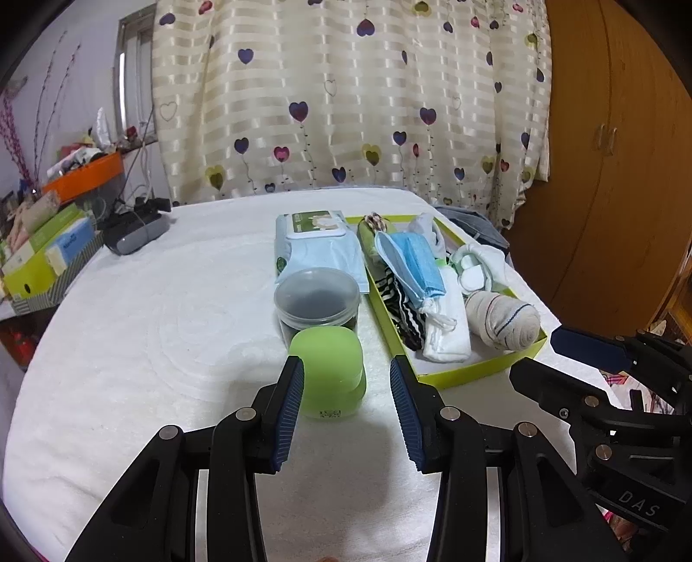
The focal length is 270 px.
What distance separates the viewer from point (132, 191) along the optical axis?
0.619m

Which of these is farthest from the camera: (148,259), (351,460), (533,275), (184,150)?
(533,275)

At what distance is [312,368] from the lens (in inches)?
6.23

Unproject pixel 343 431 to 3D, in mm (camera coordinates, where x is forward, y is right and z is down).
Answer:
(179, -2, 102)

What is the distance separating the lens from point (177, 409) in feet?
0.589

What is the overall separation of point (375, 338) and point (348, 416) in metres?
0.084

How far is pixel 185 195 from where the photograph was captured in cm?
58.0

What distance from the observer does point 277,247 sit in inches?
12.10

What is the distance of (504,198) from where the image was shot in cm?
86.6

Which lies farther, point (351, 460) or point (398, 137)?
point (398, 137)

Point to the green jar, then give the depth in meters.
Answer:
(328, 371), 0.158 meters

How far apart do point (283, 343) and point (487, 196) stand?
102.0 centimetres

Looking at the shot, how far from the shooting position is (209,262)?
35.2cm

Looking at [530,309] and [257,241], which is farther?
[257,241]

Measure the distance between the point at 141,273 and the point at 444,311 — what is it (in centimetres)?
42.9

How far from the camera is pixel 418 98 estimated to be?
674 mm

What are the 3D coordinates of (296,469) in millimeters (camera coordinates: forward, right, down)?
(155, -34, 122)

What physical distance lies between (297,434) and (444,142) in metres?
0.938
